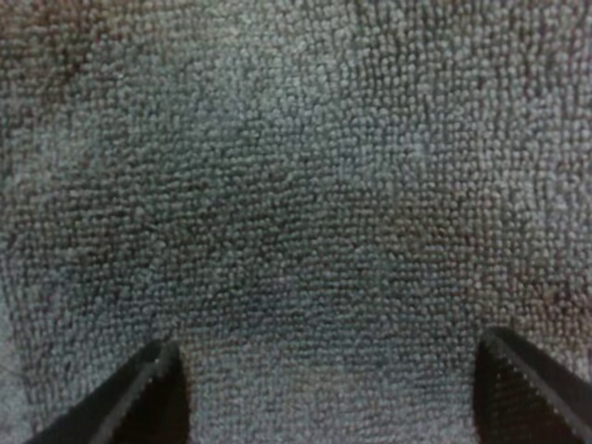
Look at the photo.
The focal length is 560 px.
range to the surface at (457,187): 13 cm
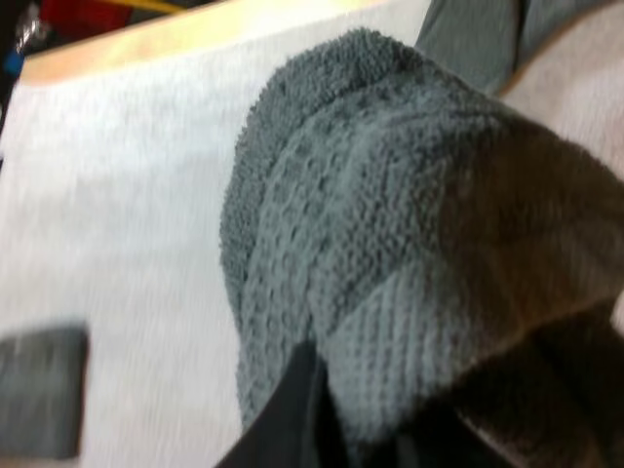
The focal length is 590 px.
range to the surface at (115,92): 71 cm
